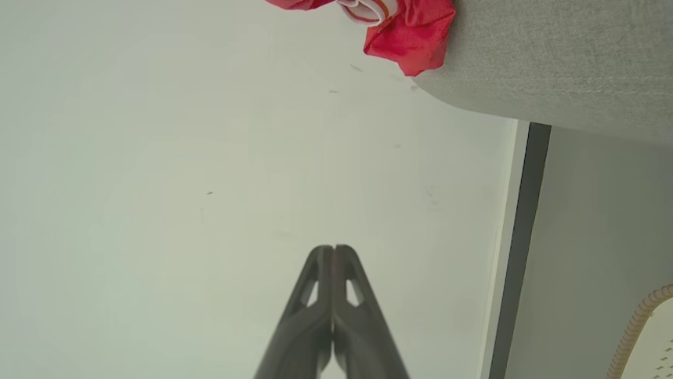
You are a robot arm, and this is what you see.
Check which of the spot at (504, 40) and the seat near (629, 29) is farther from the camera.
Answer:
the spot at (504, 40)
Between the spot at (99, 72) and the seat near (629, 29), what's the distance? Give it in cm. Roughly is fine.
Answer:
~63 cm
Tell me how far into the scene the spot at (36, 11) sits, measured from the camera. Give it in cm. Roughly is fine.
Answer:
~54 cm
